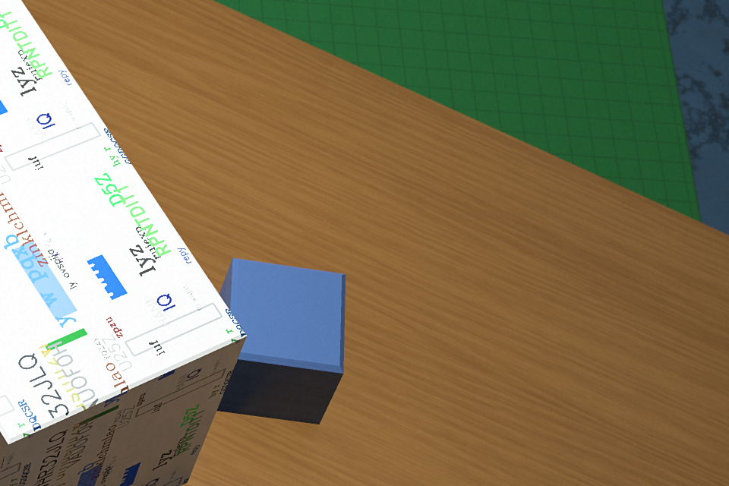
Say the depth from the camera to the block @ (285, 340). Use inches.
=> Approximately 27.6 inches
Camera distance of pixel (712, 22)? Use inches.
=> Approximately 99.2 inches
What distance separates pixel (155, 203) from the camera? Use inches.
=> Approximately 25.8 inches
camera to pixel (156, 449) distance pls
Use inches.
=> Approximately 26.4 inches
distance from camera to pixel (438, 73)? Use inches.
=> Approximately 62.9 inches
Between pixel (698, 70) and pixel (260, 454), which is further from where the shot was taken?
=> Pixel (698, 70)
